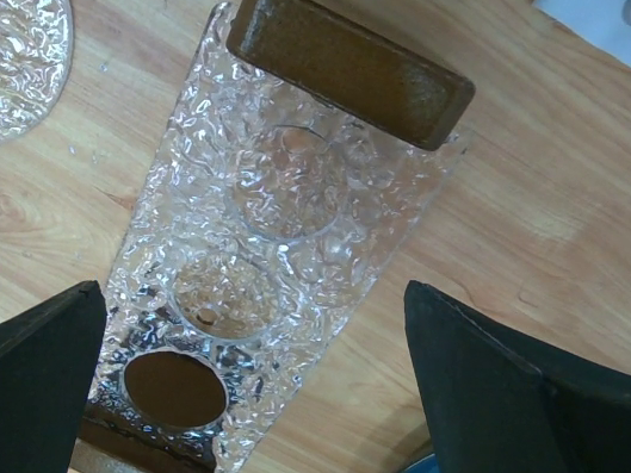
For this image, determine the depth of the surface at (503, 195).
216 mm
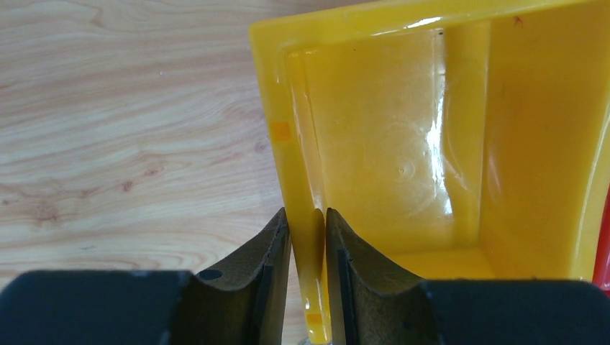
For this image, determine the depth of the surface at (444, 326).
31 mm
